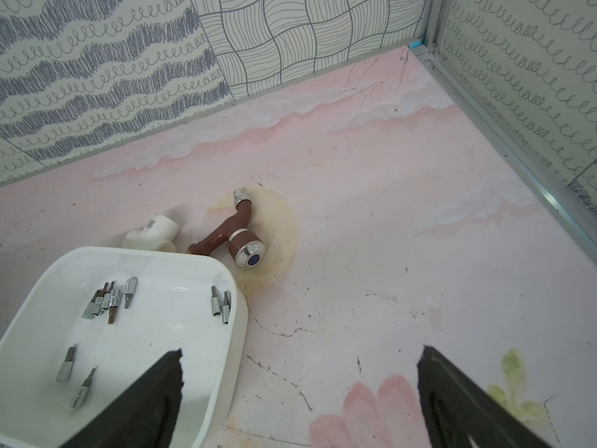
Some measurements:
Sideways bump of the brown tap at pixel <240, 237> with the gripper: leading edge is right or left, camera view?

left

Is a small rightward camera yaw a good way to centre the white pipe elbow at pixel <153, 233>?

no

